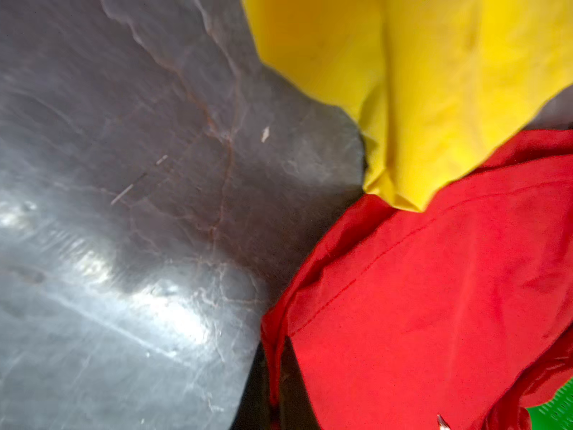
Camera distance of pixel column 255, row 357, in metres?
Approximately 0.082 m.
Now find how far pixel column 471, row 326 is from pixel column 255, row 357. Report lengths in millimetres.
About 207 mm.
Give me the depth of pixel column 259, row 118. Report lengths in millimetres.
I'd say 96 mm.
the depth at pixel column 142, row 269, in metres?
It's roughly 0.095 m from the lens.
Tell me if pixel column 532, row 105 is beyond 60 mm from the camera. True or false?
True
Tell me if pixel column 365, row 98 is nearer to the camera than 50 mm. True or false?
False
